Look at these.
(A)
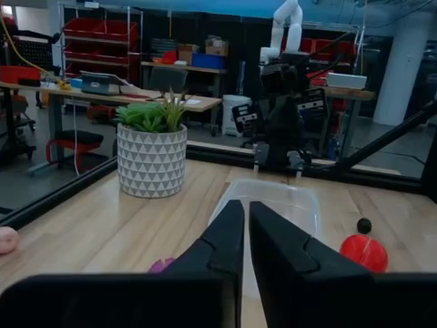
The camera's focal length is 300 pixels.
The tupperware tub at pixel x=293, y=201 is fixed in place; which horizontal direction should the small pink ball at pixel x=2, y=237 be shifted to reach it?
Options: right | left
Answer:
right
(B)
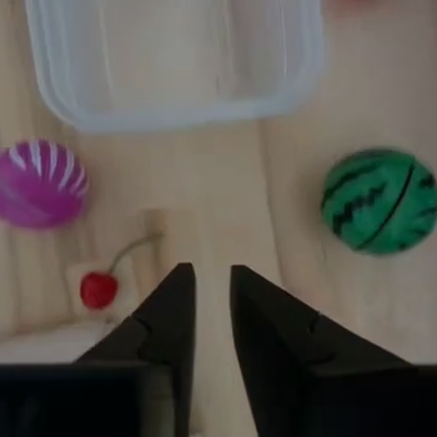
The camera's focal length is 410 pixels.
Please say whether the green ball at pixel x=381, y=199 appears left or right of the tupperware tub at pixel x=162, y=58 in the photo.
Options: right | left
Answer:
right
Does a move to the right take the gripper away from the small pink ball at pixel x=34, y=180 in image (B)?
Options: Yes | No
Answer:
Yes
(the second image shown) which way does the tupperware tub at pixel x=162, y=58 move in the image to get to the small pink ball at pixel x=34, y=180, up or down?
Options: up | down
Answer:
down
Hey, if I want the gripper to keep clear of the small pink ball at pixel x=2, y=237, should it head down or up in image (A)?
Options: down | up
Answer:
up
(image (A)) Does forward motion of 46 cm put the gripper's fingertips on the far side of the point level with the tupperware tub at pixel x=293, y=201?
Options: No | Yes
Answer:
Yes
